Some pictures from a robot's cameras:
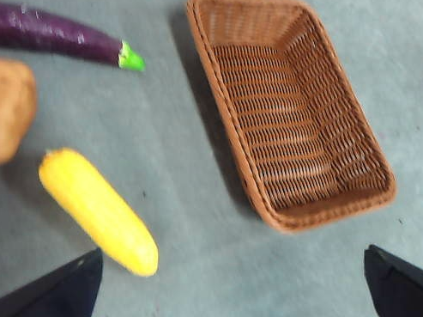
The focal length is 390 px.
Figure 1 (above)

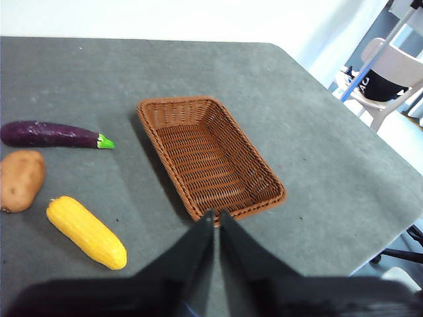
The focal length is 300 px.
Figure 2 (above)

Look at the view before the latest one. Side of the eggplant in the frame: left.
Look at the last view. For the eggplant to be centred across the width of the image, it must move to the right.
